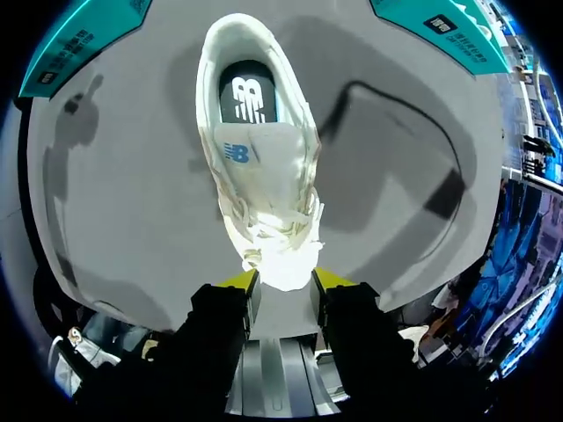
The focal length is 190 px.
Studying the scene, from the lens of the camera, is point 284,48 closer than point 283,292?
Yes

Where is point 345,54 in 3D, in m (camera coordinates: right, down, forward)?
(0.085, -0.205, 0.188)

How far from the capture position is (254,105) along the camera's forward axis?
0.164 metres

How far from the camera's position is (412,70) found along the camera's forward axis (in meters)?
0.197

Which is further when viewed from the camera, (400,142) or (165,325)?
(165,325)

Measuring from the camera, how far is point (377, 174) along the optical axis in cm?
24.1

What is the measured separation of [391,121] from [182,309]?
1.548 ft

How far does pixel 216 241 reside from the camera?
242 mm

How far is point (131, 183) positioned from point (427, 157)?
0.473 meters

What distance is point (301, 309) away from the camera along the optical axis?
0.294 meters

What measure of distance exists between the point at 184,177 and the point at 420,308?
8.772 feet

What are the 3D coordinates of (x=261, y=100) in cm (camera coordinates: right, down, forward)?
(-2.1, -10.1, 16.3)

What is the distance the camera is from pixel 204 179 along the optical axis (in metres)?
0.217

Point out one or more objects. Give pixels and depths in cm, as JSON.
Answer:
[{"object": "insole", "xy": [247, 92], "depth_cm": 15.9}]

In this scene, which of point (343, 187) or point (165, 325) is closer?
point (343, 187)

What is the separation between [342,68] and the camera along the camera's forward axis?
0.636 ft

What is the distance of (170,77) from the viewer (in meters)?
0.171

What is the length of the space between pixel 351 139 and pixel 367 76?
4.00 inches
